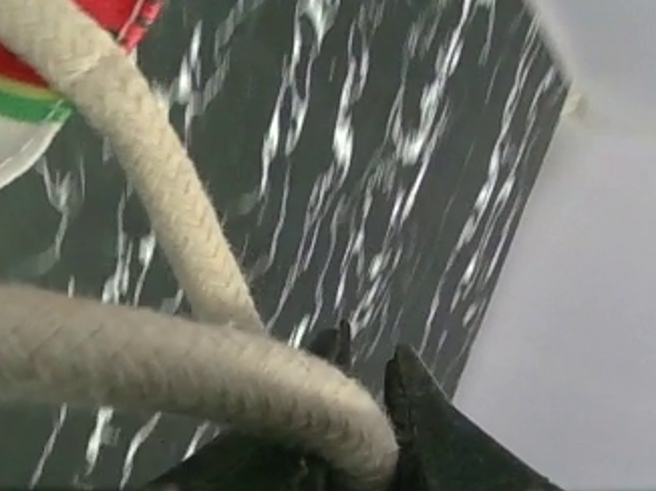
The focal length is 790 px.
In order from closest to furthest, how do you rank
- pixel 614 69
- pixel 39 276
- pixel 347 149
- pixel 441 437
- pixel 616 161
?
1. pixel 441 437
2. pixel 39 276
3. pixel 347 149
4. pixel 614 69
5. pixel 616 161

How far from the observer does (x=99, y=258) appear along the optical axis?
31.2cm

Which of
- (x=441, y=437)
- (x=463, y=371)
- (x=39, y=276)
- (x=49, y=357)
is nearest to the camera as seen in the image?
(x=49, y=357)

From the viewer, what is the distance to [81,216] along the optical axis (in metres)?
0.30

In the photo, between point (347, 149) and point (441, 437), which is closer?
point (441, 437)

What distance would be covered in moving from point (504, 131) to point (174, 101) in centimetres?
35.5

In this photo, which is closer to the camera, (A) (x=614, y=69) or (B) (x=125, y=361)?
(B) (x=125, y=361)

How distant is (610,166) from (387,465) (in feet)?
2.37

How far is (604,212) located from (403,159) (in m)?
0.34

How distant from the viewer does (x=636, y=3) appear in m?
0.54

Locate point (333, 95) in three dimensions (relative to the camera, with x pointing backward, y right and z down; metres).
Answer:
(-0.411, 0.003, -0.078)

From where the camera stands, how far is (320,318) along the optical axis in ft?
1.53

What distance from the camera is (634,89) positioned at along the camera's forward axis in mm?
667

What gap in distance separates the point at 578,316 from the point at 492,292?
0.10 m

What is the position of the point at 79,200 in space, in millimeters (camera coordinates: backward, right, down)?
(-296, -91, -17)

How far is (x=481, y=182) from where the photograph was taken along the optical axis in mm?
607

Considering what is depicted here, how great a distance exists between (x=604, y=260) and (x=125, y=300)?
0.53 meters

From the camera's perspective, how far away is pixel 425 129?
1.654 ft

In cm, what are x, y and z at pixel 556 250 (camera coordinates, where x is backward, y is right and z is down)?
(-75.8, 22.3, 0.5)

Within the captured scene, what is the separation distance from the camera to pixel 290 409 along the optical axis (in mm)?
90

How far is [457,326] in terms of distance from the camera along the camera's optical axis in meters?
0.66

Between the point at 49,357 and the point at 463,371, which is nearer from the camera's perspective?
the point at 49,357

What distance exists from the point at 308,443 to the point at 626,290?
69.1cm
